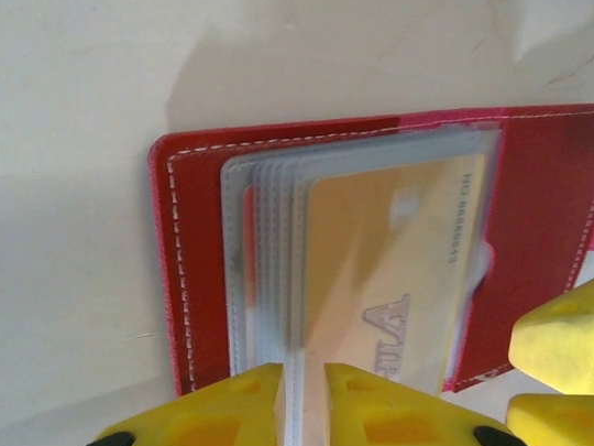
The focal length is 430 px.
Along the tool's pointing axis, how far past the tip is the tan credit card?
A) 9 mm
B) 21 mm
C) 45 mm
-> B
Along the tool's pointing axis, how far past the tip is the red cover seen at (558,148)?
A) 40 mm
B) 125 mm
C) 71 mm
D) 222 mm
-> C
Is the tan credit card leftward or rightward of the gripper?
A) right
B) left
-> A
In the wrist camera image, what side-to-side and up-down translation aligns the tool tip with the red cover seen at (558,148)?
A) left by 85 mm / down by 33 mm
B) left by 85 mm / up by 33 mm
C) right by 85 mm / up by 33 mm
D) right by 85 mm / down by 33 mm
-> C
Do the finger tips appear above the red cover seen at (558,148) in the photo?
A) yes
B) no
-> B
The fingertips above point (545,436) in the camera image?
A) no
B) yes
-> B
